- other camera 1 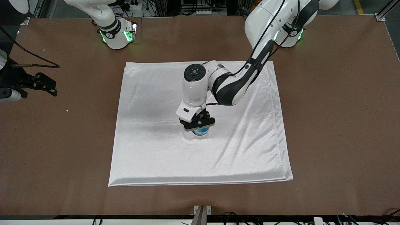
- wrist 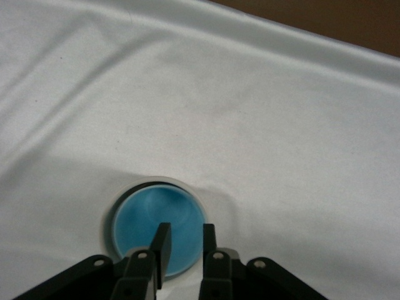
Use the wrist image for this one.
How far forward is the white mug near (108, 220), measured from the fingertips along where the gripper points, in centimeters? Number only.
3.5
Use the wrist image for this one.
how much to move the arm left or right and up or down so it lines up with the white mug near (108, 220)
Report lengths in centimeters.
left by 6.7, up by 0.3
